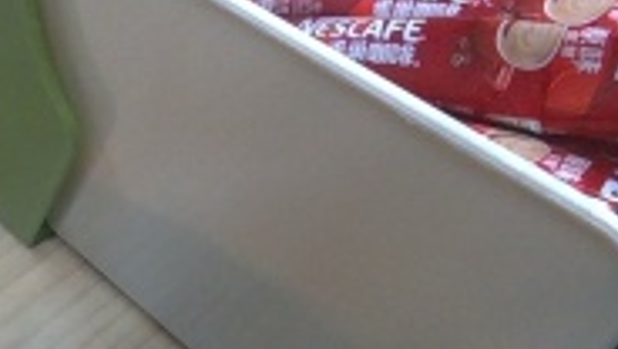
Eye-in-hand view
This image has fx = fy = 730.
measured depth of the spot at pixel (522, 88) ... 165 mm.
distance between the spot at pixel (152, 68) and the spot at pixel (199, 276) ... 58 mm.
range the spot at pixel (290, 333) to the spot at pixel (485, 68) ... 74 mm.
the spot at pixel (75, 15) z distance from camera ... 128 mm.
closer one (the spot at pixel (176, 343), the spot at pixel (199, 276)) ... The spot at pixel (199, 276).
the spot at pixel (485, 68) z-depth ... 170 mm.
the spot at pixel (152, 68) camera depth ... 115 mm.
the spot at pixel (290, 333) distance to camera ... 140 mm.
